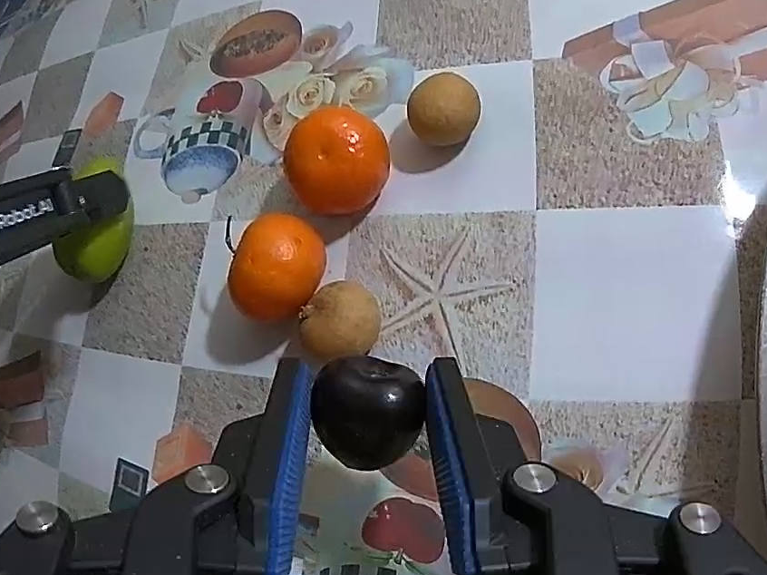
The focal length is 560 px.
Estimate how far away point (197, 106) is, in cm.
25.9
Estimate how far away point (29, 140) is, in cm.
32.1
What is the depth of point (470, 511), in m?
0.073
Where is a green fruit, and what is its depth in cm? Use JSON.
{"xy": [89, 252], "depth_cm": 22.0}
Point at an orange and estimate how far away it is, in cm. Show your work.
Pixel: (335, 159)
Edges: (336, 106), (336, 214)
Size in pixels = 214 - 106 = 108 px
Real size: about 3.6 cm
Depth = focal length * real size / size in pixels = 560 * 3.6 / 108 = 18.7 cm
